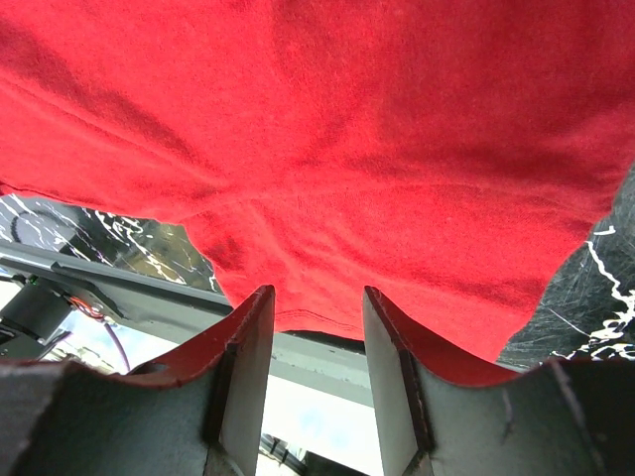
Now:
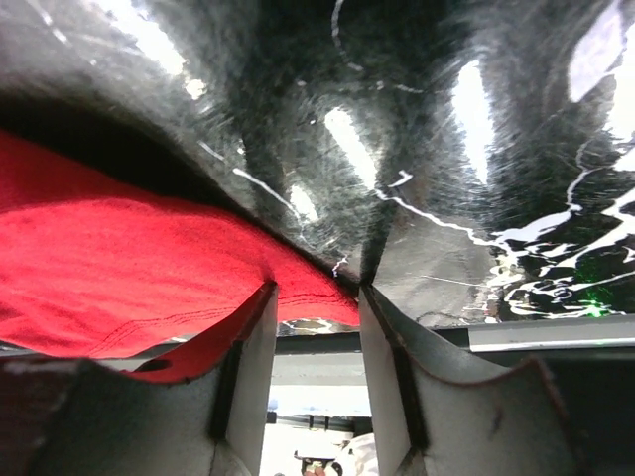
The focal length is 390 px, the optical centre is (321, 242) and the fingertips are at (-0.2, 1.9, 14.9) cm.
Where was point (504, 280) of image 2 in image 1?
[607, 334]
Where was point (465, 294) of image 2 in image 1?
[567, 337]
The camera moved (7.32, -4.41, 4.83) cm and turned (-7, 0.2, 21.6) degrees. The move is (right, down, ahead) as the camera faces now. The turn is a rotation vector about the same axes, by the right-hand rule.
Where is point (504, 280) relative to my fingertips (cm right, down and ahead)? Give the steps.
Match in image 1: (607, 334)
Lens distortion: small
Corrected for the turn = (607, 334) rotated by (7, -0.2, -21.6) degrees = (609, 176)
Parallax in x = 609 - 504 = 105 px
Pixels from centre = 609 - 321 = 288 px
Depth = (focal length · move right - pixels from centre · move ahead) / parallax = (390 · 7.32 - 288 · 4.83) / 105 = (2854.8 - 1391.04) / 105 = 1463.76 / 105 = 13.9 cm
Right of the camera = (x - centre x) · depth / focal length = (504 - 321) · 13.9 / 390 = 6.5 cm
Down from the camera = (y - centre y) · depth / focal length = (280 - 242) · 13.9 / 390 = 1.4 cm
From the fingertips = (right, down, depth) - fingertips = (6.5, 1.4, 13.9) - (-0.2, 1.9, 14.9) = (6.7, -0.5, -1.0) cm
Would the fingertips close on that exact spot? no
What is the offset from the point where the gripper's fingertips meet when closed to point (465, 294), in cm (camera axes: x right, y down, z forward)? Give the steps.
Match in image 1: (567, 337)
Lens distortion: small
Corrected for the turn = (567, 337) rotated by (7, -0.2, -21.6) degrees = (572, 194)
Parallax in x = 572 - 465 = 107 px
Pixels from centre = 572 - 321 = 251 px
Depth = (focal length · move right - pixels from centre · move ahead) / parallax = (390 · 7.32 - 251 · 4.83) / 107 = (2854.8 - 1212.33) / 107 = 1642.47 / 107 = 15.4 cm
Right of the camera = (x - centre x) · depth / focal length = (465 - 321) · 15.4 / 390 = 5.7 cm
Down from the camera = (y - centre y) · depth / focal length = (294 - 242) · 15.4 / 390 = 2.1 cm
From the fingertips = (right, down, depth) - fingertips = (5.7, 2.1, 15.4) - (-0.2, 1.9, 14.9) = (5.9, 0.2, 0.5) cm
Would the fingertips close on that exact spot? no
